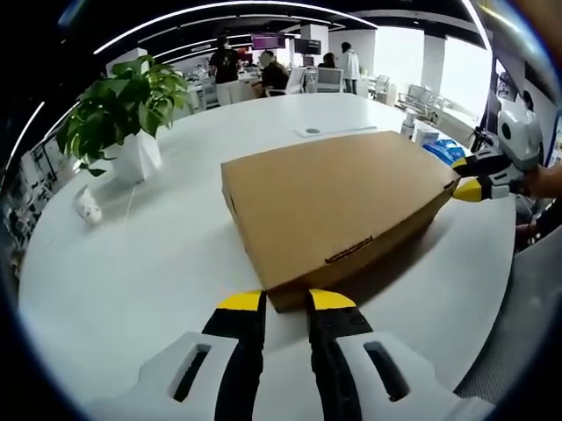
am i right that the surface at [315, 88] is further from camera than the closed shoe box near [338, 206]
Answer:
Yes
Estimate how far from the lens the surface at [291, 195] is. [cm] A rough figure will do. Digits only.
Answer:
15
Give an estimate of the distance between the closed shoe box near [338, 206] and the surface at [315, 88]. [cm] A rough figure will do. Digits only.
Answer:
309
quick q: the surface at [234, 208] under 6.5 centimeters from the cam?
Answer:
No
